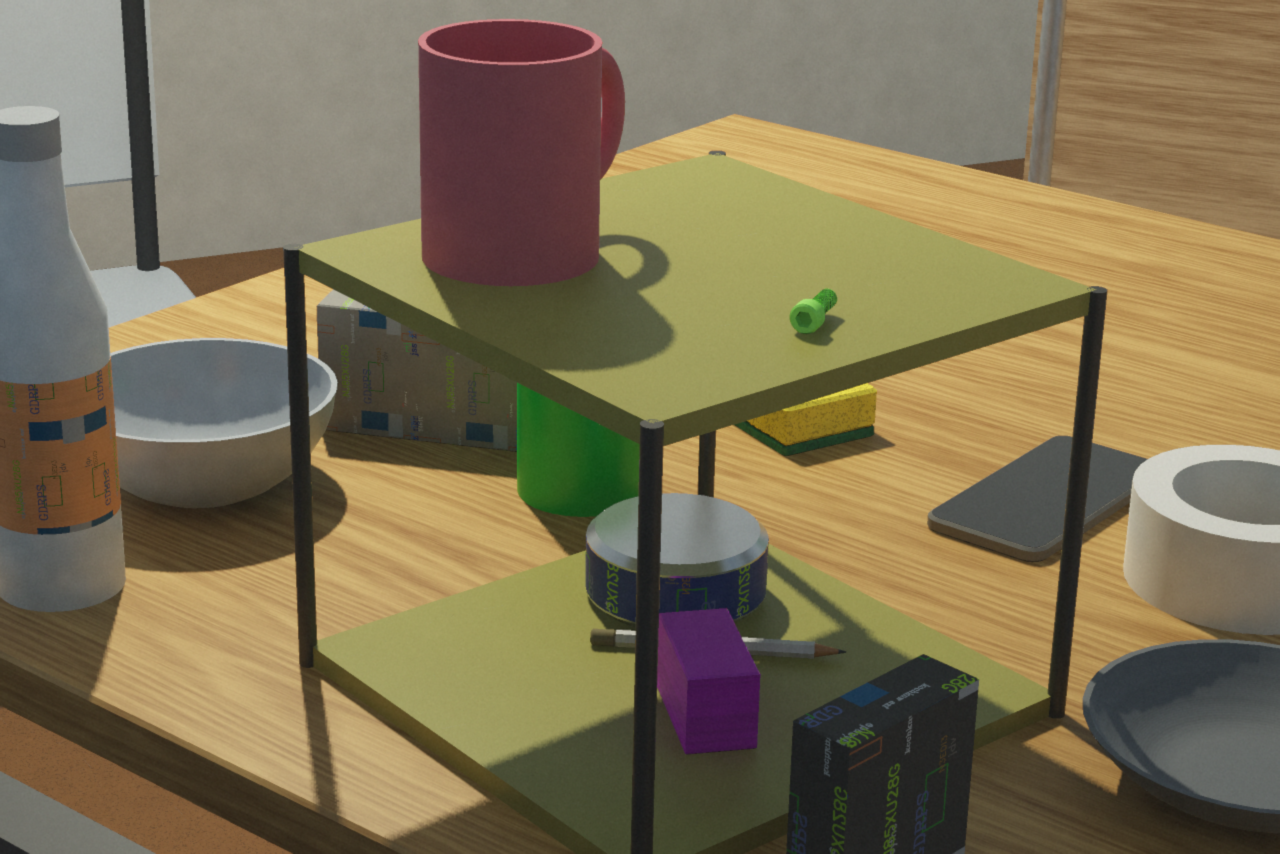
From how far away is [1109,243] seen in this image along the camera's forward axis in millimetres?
1676

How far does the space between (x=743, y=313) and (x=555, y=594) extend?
23.7 cm

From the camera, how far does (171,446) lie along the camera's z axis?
1.197m

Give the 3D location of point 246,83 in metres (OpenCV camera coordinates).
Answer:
(-0.702, -0.613, 4.374)

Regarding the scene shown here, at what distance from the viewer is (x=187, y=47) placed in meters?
4.305

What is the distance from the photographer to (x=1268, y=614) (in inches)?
45.11

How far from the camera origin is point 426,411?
1.331m

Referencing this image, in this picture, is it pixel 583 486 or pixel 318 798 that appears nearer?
pixel 318 798

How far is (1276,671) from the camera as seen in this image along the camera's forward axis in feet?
3.517

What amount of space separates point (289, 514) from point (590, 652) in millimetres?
225

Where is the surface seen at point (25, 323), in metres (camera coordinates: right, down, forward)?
(-0.274, -0.046, 1.092)

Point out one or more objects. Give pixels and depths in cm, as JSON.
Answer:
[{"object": "phone", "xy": [1035, 500], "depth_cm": 126.4}, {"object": "block", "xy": [708, 681], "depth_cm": 100.6}]

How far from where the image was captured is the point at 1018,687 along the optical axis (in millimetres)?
1077

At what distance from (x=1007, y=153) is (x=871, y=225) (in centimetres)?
413.4

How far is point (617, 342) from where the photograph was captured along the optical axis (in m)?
0.933

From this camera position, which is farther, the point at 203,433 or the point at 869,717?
the point at 203,433

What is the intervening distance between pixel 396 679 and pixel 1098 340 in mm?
336

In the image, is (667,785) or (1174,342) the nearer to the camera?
(667,785)
